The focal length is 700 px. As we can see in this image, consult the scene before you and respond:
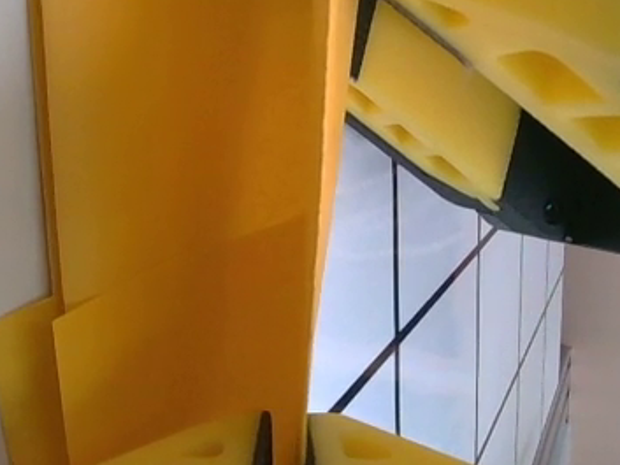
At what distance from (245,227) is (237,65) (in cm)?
2.0

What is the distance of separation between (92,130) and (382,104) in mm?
62

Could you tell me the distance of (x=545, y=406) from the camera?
0.52 m

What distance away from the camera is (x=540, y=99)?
0.09 meters

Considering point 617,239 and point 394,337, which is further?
point 394,337

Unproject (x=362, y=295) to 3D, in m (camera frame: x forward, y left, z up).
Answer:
(0.178, -0.013, -0.016)

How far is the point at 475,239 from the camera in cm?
28.3

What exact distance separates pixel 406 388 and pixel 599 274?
0.48m

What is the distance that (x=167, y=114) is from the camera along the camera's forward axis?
0.279 ft

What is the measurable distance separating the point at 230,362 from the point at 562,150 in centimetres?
8.8

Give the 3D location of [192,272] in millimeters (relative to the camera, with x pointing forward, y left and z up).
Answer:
(90, 15, -5)

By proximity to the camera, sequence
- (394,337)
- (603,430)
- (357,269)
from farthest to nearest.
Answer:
1. (603,430)
2. (394,337)
3. (357,269)

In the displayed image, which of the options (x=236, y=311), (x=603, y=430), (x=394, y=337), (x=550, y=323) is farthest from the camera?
(x=603, y=430)

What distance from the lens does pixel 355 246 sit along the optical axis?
0.17m

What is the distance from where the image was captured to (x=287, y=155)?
86 millimetres

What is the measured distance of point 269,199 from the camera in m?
0.09

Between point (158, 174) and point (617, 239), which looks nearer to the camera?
point (158, 174)

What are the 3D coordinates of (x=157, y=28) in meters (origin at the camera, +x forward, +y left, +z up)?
(0.082, 0.019, 0.025)

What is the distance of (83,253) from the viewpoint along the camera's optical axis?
0.276ft

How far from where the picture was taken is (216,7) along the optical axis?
0.08 meters

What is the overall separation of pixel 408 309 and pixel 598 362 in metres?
0.52

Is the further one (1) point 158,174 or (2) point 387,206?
(2) point 387,206

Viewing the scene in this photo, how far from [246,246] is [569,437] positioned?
675mm
